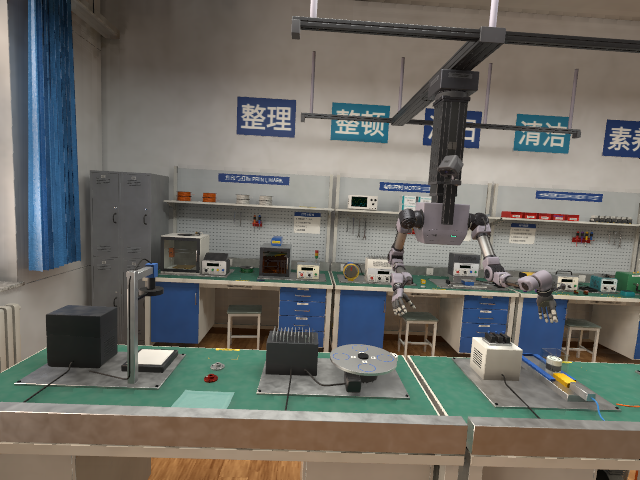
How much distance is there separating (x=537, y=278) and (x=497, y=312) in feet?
6.607

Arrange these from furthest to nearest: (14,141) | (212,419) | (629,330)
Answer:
1. (629,330)
2. (14,141)
3. (212,419)

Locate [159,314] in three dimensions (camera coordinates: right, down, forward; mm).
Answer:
(-1551, 720, 3429)

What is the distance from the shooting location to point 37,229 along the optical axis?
2.760 m

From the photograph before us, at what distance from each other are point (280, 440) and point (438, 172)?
1686mm

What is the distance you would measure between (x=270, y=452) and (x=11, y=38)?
3489 mm

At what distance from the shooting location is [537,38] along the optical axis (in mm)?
1707

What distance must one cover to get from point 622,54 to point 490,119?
1.639m

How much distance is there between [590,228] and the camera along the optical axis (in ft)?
13.669

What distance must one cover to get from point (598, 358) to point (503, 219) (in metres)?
1.961

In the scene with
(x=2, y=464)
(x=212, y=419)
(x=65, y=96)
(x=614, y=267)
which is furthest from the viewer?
(x=614, y=267)

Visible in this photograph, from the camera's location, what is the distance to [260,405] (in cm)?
134.7

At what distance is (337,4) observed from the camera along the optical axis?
12.630 ft

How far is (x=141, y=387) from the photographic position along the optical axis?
141.1 cm

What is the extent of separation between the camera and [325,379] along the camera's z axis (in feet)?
5.088

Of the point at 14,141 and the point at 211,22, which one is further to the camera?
the point at 211,22

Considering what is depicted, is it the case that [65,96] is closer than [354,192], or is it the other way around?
[65,96]

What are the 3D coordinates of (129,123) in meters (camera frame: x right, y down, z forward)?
(-2.103, -1.286, 3.916)

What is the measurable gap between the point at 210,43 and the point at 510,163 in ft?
11.864

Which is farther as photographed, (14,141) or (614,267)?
(614,267)

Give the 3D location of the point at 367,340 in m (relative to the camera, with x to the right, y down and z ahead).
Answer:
(0.471, 0.997, 3.519)

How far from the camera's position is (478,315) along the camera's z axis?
352.6 cm

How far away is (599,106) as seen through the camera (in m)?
4.049
